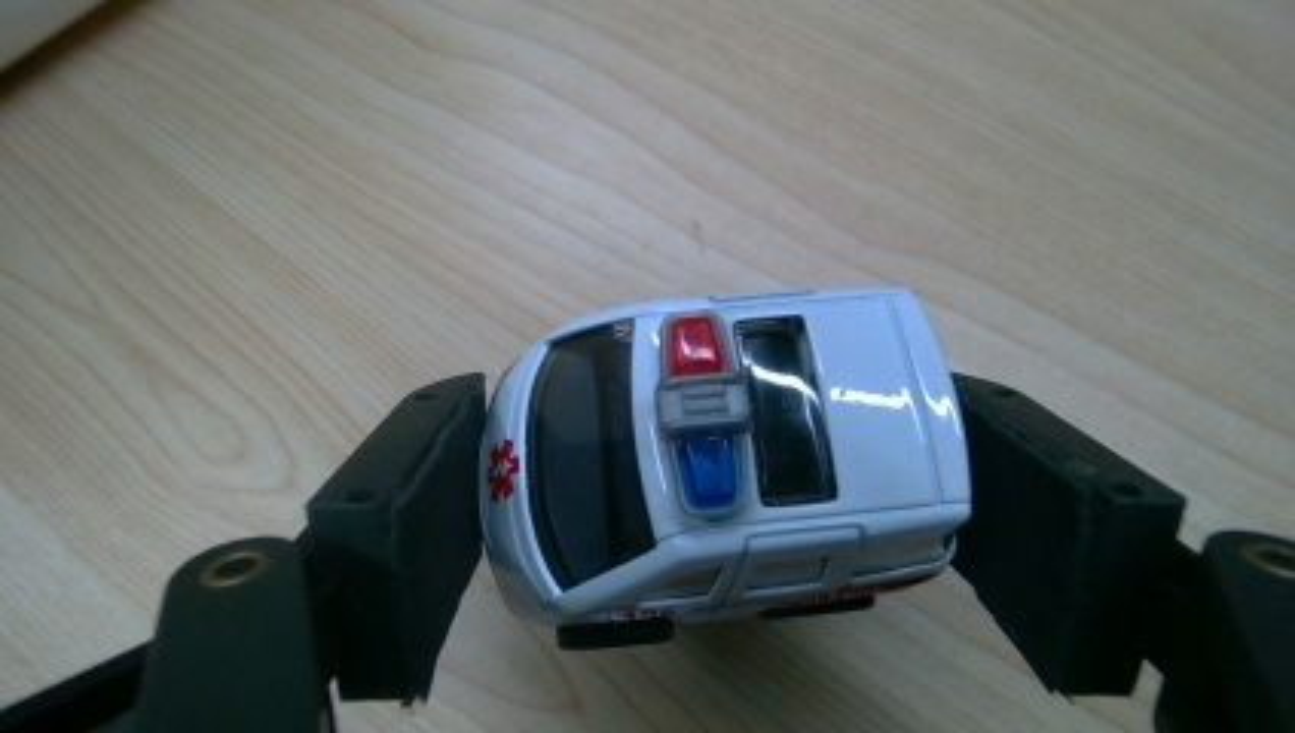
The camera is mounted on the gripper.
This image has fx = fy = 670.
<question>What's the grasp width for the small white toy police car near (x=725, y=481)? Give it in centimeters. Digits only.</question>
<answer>4</answer>
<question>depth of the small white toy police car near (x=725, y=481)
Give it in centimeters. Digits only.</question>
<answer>7</answer>
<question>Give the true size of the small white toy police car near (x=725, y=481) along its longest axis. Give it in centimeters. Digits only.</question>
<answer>6</answer>
